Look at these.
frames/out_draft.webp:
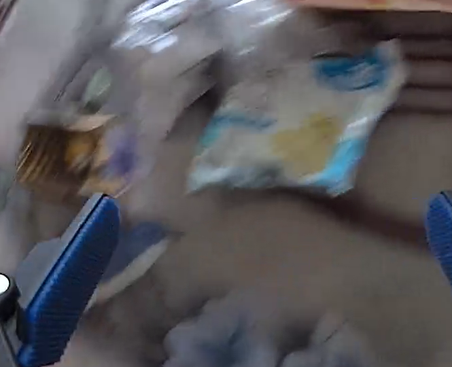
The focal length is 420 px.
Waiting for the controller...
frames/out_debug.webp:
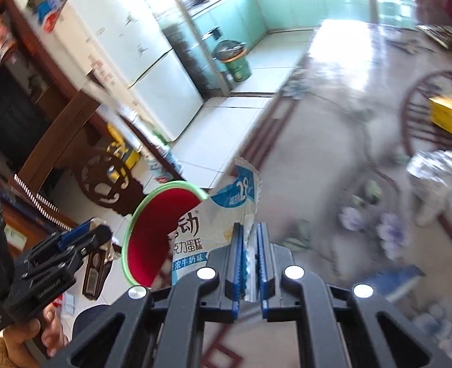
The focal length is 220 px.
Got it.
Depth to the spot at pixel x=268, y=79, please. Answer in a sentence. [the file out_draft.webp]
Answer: Looking through the camera, the spot at pixel x=268, y=79 is about 21.5 cm away.
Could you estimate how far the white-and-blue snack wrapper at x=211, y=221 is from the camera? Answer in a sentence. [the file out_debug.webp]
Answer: The range from the camera to the white-and-blue snack wrapper at x=211, y=221 is 15.8 cm.
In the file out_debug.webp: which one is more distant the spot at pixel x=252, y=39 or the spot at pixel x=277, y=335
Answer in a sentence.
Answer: Ranking the spot at pixel x=252, y=39 and the spot at pixel x=277, y=335 by depth, the farther comes out as the spot at pixel x=252, y=39.
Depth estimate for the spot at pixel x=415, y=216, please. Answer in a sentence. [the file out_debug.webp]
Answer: The image puts the spot at pixel x=415, y=216 at a depth of 18.3 cm.
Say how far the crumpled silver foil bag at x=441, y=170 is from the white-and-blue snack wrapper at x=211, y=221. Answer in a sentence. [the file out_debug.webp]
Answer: Going straight from the crumpled silver foil bag at x=441, y=170 to the white-and-blue snack wrapper at x=211, y=221 covers 23.3 cm.
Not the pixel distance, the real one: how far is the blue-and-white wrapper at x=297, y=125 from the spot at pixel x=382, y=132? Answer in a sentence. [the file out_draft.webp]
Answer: The estimated distance from the spot at pixel x=382, y=132 to the blue-and-white wrapper at x=297, y=125 is 4.3 cm.
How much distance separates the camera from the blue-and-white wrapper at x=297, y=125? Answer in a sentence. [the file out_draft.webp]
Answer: From the lens, the blue-and-white wrapper at x=297, y=125 is about 19.5 cm away.
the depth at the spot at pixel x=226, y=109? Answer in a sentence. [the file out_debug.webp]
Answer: From where the picture was taken, the spot at pixel x=226, y=109 is about 177.2 cm away.
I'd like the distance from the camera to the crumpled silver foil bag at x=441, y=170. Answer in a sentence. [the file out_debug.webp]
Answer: Along the camera's viewing axis, the crumpled silver foil bag at x=441, y=170 is 15.0 cm out.
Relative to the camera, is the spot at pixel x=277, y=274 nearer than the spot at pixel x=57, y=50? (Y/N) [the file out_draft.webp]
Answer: Y.
